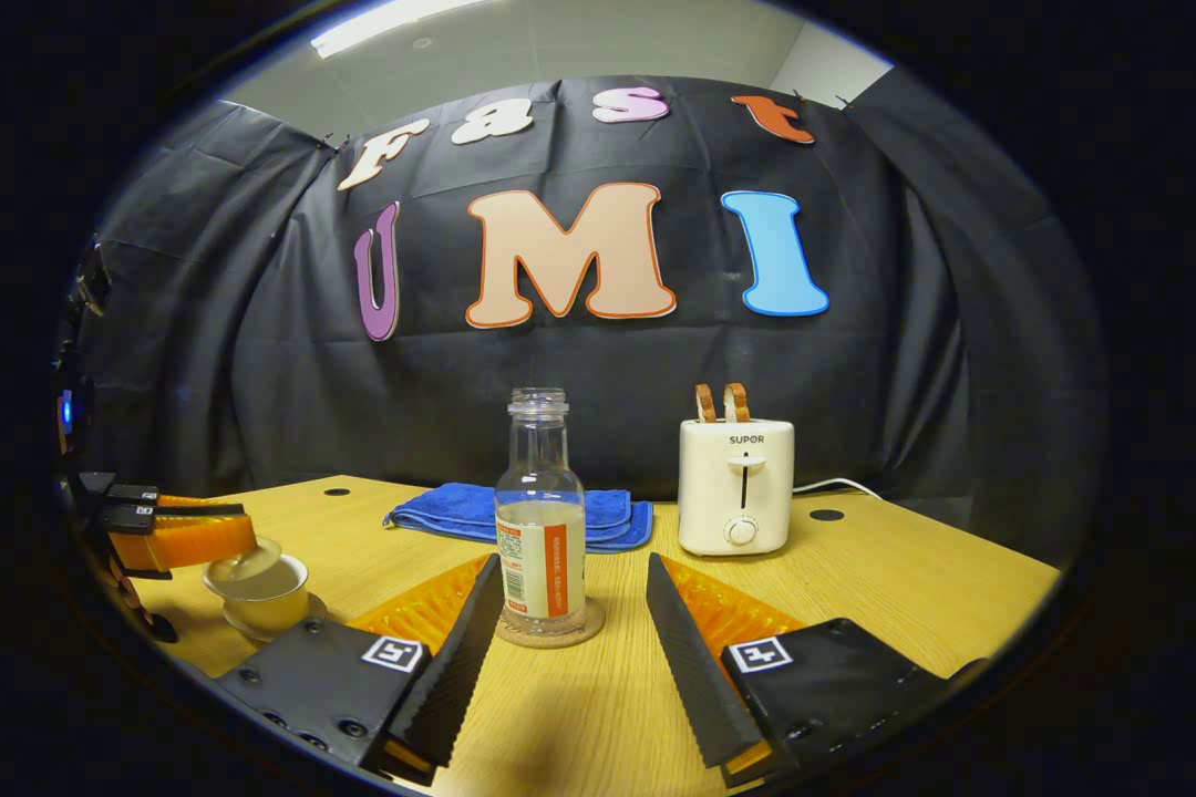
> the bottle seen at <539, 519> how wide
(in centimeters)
5.8 cm
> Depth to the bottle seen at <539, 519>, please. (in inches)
8.3 in
